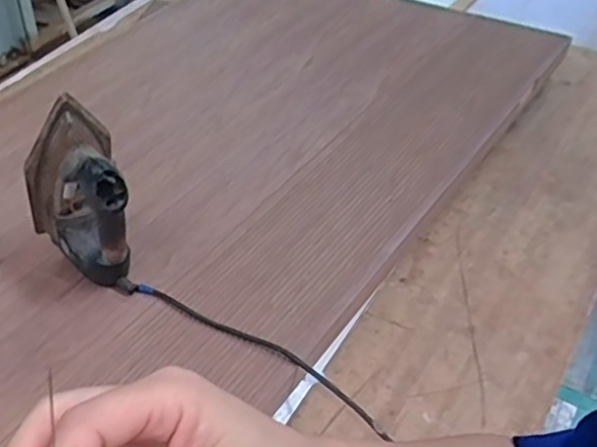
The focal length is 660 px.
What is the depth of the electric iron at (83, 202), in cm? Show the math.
Edge pixels: (75, 98), (79, 272)
Physical size parallel to the image plane ≈ 21.9 cm
Size in pixels = √((79 − 75)² + (272 − 98)²) = 174 px
Depth = focal length × physical size / size in pixels = 660 × 21.9 / 174 = 83.1 cm
